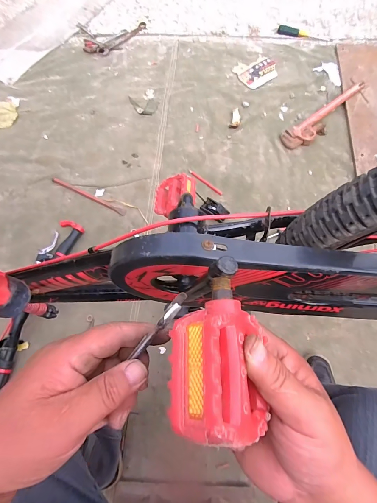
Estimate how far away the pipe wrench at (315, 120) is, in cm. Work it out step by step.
Edges: (280, 141), (365, 85)
True size across the view: about 36.8 cm
Size in the image = sqrt((365 - 280)^2 + (141 - 85)^2) = 102 px
Focal length: about 290 px
Distance = focal length * true size / size in the image = 290 * 36.8 / 102 = 104.6 cm
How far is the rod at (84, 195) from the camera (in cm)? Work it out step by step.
Edges: (52, 178), (125, 213)
True size across the view: about 26.9 cm
Size in the image = sqrt((125 - 52)^2 + (213 - 178)^2) = 81 px
Distance = focal length * true size / size in the image = 290 * 26.9 / 81 = 96.3 cm
